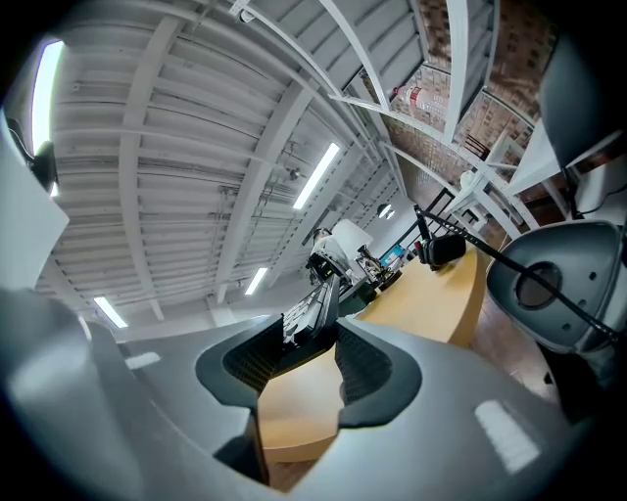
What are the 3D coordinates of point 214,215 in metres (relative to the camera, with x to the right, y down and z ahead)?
(-1.669, -0.545, 2.240)

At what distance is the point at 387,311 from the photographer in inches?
12.95

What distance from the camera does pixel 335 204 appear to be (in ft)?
13.502

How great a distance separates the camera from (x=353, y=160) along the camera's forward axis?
9.851 feet

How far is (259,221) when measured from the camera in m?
3.037

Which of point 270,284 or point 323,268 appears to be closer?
point 323,268

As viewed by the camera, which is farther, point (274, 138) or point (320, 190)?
point (320, 190)

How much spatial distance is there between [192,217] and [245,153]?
1409 millimetres

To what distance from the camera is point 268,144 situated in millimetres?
1658

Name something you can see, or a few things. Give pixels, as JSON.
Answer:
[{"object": "keyboard", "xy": [312, 312]}]

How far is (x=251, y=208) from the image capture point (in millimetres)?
2252

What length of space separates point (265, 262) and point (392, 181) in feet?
16.144

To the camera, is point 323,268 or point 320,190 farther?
point 320,190

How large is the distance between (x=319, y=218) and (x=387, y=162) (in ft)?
8.913

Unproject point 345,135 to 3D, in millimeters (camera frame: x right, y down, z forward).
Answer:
(672, -2255, 2526)

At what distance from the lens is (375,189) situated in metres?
4.537

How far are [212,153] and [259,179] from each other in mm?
740

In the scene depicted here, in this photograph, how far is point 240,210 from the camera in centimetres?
222.8
